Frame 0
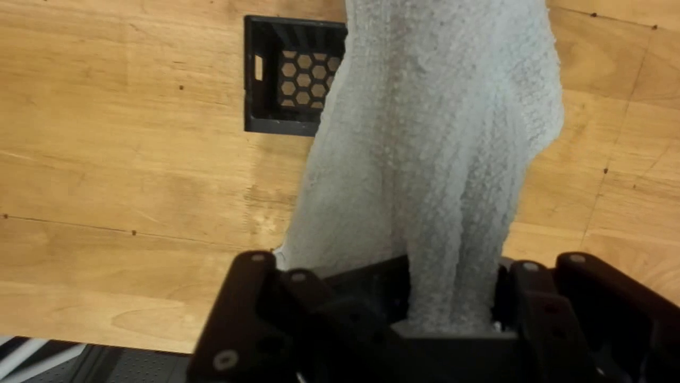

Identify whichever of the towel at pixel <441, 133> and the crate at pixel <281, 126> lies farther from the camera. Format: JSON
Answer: {"value": "crate"}
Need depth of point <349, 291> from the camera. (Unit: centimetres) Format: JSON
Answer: {"value_cm": 11.4}
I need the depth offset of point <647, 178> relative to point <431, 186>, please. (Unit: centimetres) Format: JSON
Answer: {"value_cm": 32.4}
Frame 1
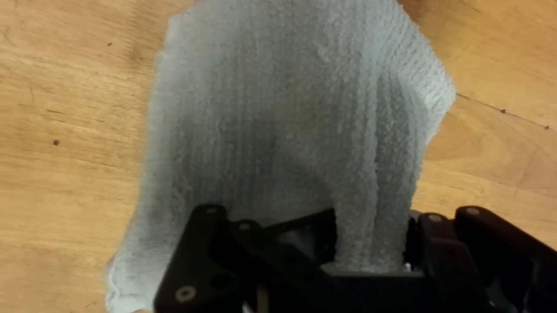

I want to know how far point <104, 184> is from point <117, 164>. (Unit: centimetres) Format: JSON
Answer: {"value_cm": 2.1}
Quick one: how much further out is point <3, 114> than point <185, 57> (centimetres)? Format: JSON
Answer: {"value_cm": 8.5}
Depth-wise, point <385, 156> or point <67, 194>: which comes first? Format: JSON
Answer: {"value": "point <385, 156>"}
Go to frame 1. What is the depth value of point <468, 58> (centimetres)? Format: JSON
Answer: {"value_cm": 31.7}
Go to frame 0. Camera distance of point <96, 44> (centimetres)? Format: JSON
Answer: {"value_cm": 38.4}
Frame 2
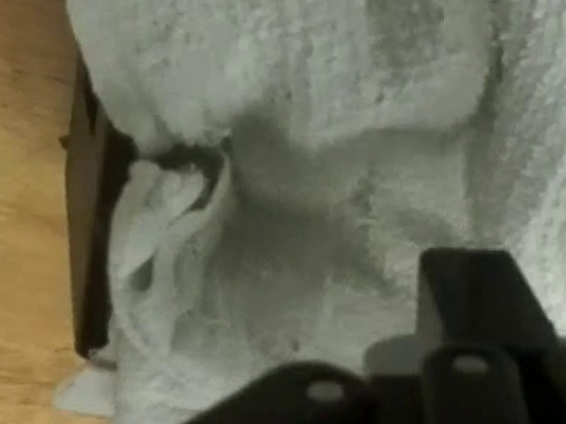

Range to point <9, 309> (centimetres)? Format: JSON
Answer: {"value_cm": 34.5}
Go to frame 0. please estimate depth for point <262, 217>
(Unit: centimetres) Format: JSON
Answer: {"value_cm": 44.0}
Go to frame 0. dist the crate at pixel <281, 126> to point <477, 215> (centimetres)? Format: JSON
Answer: {"value_cm": 18.4}
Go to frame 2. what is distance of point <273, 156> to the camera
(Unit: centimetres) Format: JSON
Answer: {"value_cm": 19.7}
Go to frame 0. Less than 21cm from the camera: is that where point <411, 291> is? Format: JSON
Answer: {"value": true}
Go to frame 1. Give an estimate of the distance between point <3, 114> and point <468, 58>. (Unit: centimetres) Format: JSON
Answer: {"value_cm": 40.7}
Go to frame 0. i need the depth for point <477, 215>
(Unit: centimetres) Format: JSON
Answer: {"value_cm": 12.8}
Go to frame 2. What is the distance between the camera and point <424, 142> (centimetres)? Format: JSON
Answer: {"value_cm": 19.4}
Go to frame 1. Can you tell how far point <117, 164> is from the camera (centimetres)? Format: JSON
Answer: {"value_cm": 26.7}
